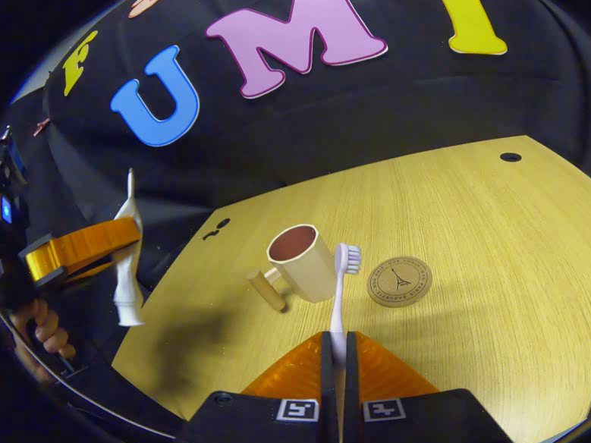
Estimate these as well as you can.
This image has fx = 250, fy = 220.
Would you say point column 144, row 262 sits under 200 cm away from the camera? Yep.
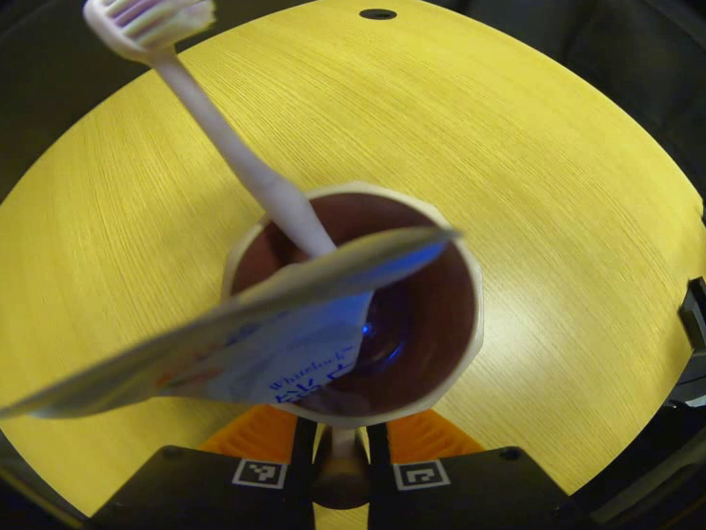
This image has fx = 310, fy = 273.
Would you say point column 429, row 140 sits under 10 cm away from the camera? Nope.
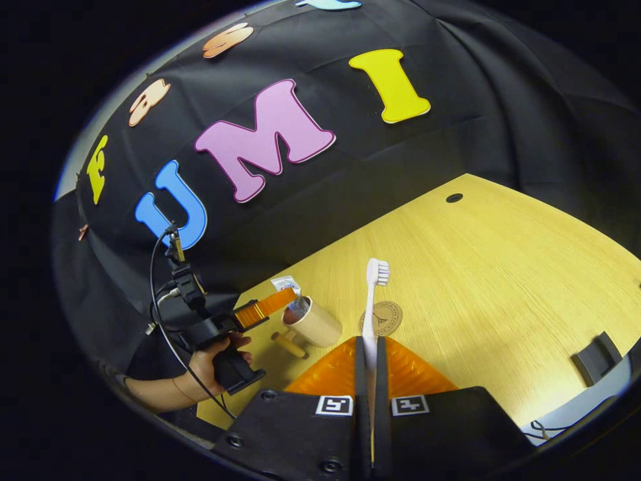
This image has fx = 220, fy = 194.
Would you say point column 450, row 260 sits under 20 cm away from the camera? Nope.
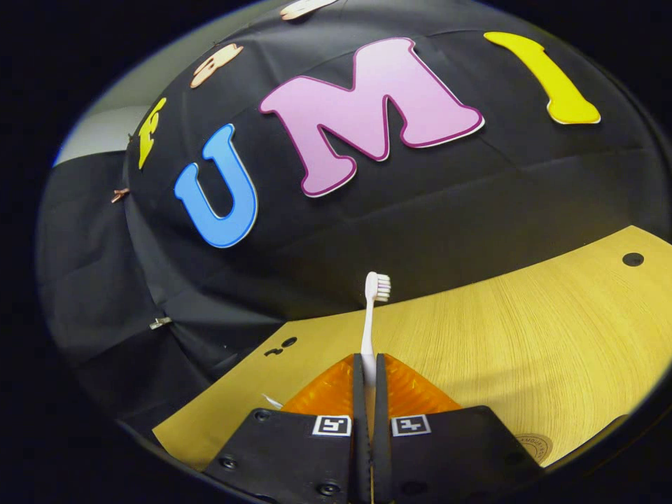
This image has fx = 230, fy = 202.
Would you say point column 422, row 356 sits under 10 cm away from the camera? Nope.
